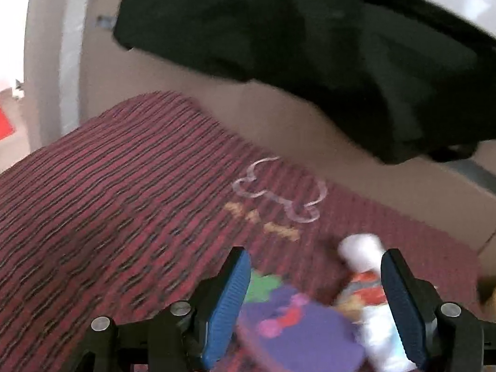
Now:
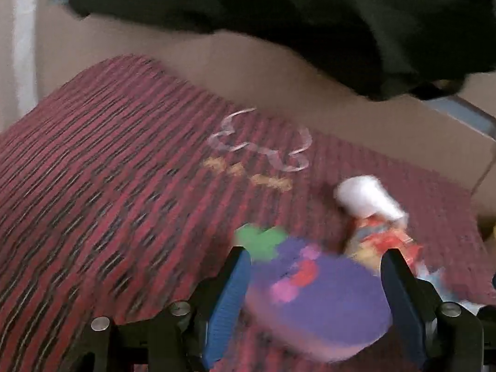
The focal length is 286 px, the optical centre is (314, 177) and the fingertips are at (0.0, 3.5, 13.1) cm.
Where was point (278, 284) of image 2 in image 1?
[266, 321]
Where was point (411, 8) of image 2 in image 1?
[426, 74]
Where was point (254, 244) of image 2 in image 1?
[252, 287]
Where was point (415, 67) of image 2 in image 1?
[426, 133]
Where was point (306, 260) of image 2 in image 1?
[294, 306]
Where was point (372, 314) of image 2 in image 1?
[347, 355]
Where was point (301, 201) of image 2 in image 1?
[306, 252]
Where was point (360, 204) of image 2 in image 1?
[360, 259]
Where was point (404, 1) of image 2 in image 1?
[419, 68]
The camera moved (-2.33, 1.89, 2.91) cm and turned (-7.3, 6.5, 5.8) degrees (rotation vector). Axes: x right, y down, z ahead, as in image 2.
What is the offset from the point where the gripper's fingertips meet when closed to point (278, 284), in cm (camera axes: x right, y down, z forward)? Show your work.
Same point in image 1: (266, 321)
Lens distortion: significant, but it mostly cancels in the depth
With the camera's turn undone = (266, 321) rotated by (7.3, -6.5, -5.8) degrees = (248, 286)
Shift in x = 248 - 278 = -30 px
Pixels from centre = 248 - 314 = -66 px
Depth = (focal length * move right - pixels from centre * move ahead) / shift = (286 * (-2.33) - (-66) * 2.91) / (-30) = (-666.38 - (-192.06)) / (-30) = -474.32 / (-30) = 15.8 cm
Right of the camera: about -2.1 cm
Down from the camera: about 6.2 cm
Offset = (right, down, depth) - fingertips = (-2.1, 6.2, 15.8) - (0.0, 3.5, 13.1) = (-2.1, 2.7, 2.7) cm
Between the fingers? no
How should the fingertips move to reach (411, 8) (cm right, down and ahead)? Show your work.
Same point in image 1: (426, 74)
Lens distortion: too large to triangulate
Depth: about 25.2 cm
Right of the camera: about 10.3 cm
Down from the camera: about -18.0 cm
Offset = (right, down, depth) - fingertips = (10.3, -18.0, 25.2) - (0.0, 3.5, 13.1) = (10.3, -21.5, 12.1) cm
Between the fingers? no
